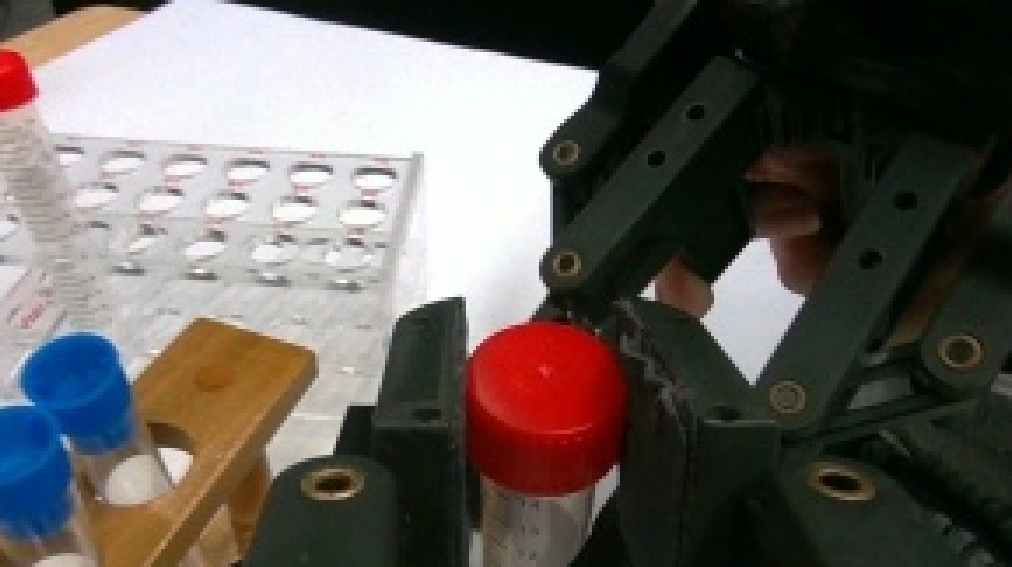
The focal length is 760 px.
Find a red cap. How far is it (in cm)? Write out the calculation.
Location: (544, 390)
Edges: (546, 323), (546, 495)
Span in pixels = 495 - 323 = 172 px
Physical span ≈ 2.5 cm
Distance = focal length · physical span / span in pixels = 760 · 2.5 / 172 = 11.0 cm
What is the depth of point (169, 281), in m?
0.245
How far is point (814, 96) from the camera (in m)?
0.133
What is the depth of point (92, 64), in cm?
51.1
